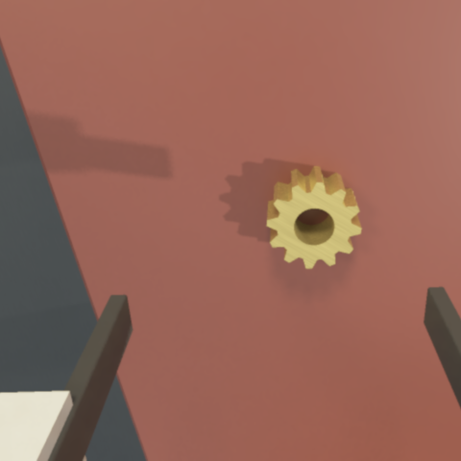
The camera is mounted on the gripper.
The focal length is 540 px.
> What's the horizontal offset of the point at x=206, y=228 from the tool tip in this view?
Left by 3cm.
> What's the straight-line gap from fingertip to the gear?
7cm.
> How much must you move, and which ways, to put your fingers on the point at x=174, y=387?
Left by 5cm, down by 10cm, forward by 8cm.
